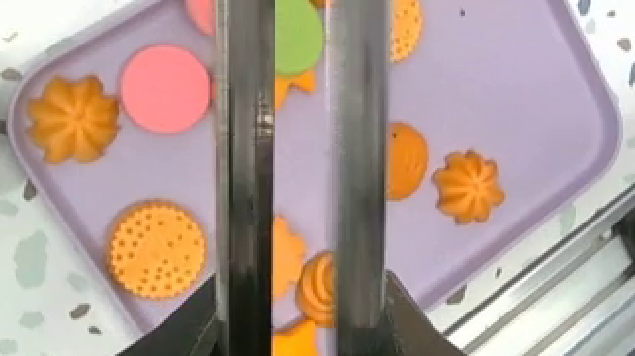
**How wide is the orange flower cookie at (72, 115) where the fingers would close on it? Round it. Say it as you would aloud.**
four centimetres

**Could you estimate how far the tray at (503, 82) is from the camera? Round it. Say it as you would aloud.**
forty-six centimetres

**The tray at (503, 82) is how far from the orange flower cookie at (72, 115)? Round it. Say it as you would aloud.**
twenty-four centimetres

